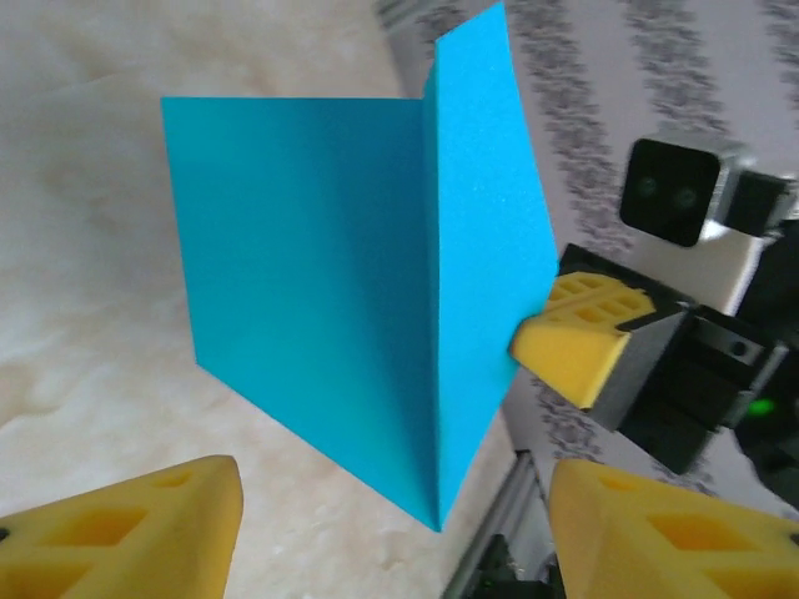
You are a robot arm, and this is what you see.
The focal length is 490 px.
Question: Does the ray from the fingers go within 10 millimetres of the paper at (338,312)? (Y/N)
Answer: N

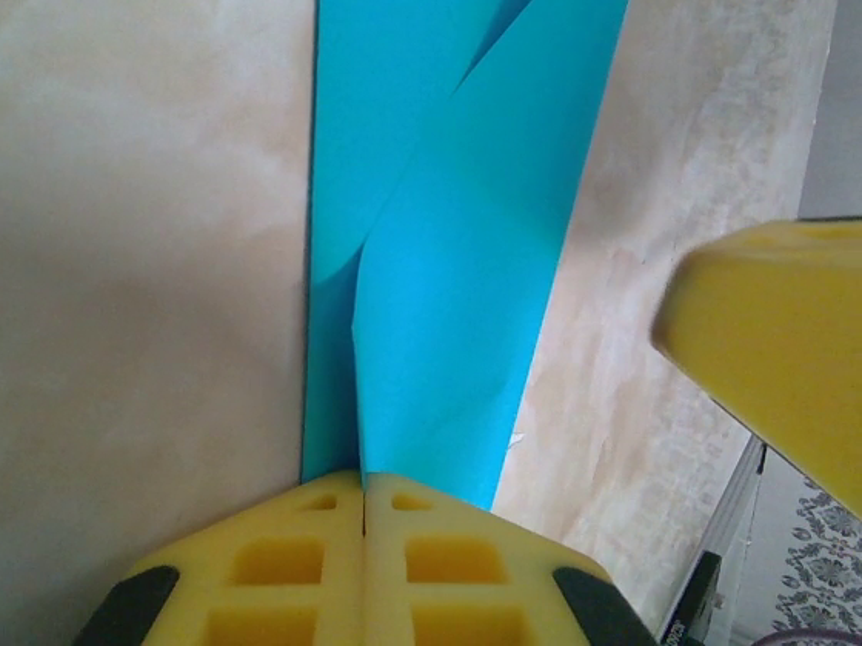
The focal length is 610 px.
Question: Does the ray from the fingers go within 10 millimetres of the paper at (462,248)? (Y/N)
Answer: N

